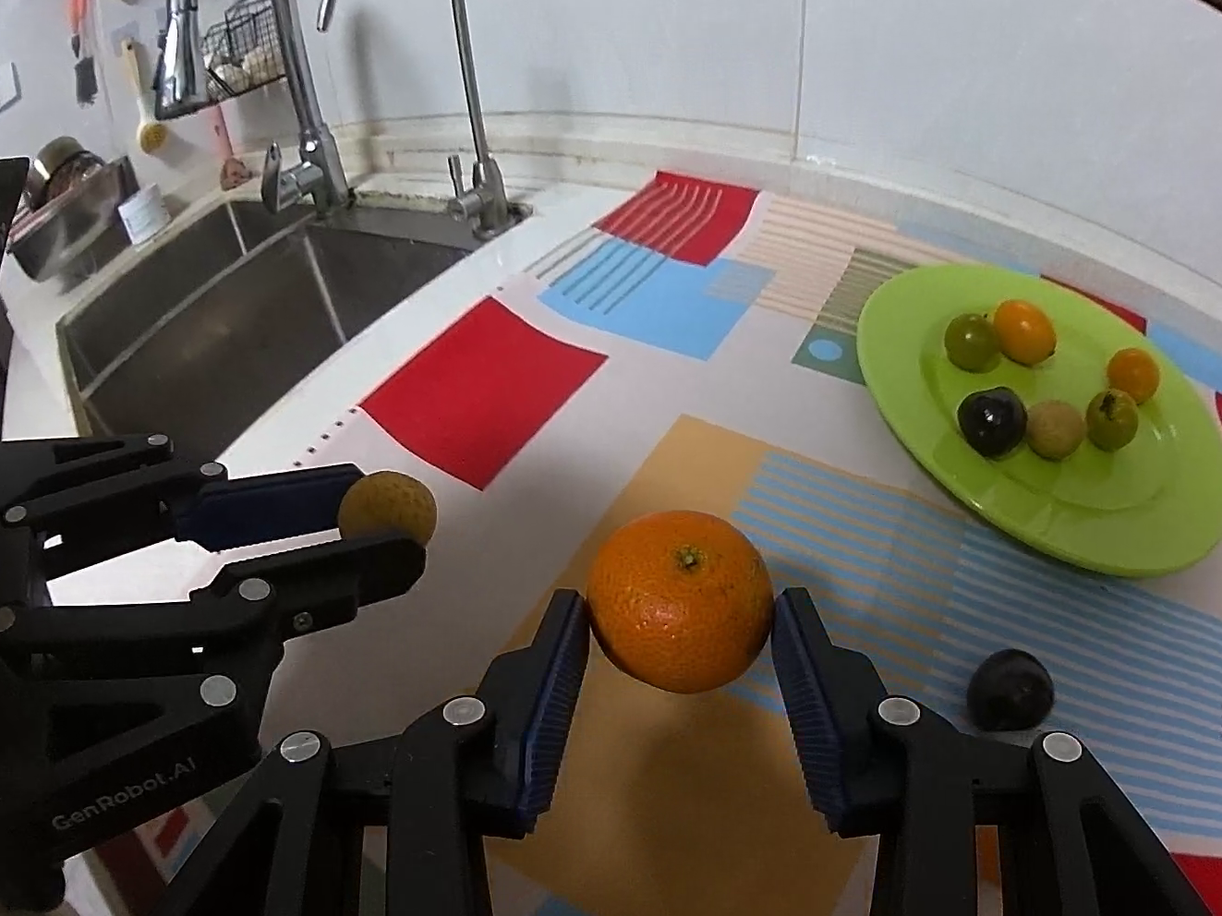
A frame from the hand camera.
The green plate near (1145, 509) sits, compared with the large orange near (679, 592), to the right in the photo.
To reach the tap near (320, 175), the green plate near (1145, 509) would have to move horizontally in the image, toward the left.
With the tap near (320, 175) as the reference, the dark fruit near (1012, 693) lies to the right in the picture.
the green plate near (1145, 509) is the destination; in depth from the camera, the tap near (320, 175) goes closer
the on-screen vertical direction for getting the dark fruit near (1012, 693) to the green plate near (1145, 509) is up
